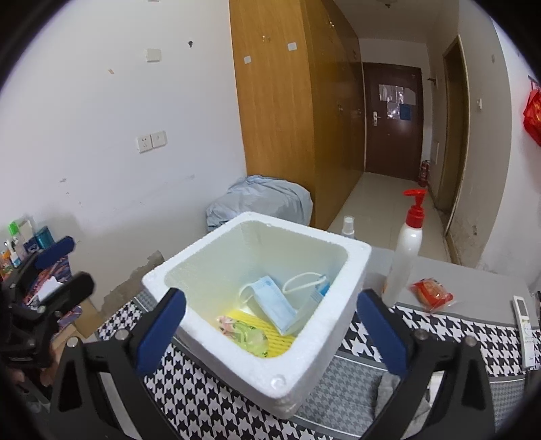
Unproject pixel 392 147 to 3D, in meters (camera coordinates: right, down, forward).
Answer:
(2.092, -1.435, 2.918)

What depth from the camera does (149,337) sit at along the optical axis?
0.066 metres

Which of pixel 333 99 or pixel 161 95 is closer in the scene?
pixel 161 95

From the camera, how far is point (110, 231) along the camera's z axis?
83.0 centimetres

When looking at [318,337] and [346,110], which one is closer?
[318,337]

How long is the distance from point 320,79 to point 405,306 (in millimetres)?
1453

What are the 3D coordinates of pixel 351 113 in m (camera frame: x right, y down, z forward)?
(0.942, -1.376, 2.023)

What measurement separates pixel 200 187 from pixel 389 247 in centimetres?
158.0

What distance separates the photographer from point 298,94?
1.114m

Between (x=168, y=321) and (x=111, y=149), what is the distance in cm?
106.7

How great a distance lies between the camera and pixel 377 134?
295.7cm

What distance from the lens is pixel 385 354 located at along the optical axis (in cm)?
6.9

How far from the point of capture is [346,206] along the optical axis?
2300mm

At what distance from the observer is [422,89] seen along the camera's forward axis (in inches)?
81.69

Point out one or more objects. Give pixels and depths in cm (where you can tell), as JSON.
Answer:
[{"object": "red snack packet", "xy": [433, 292], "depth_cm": 27.5}, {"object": "dark brown door", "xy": [392, 118], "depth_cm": 266.2}, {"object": "tall wooden wardrobe", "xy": [277, 111], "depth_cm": 125.6}, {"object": "crinkled greenish wrapper", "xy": [243, 333], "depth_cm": 24.5}, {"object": "white remote control", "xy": [526, 325]}, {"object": "yellow sheet", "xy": [281, 338], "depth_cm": 24.8}]

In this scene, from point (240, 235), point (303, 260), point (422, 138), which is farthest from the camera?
point (422, 138)

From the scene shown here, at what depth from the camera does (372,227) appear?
1.878 metres

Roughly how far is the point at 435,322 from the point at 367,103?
12.112 ft
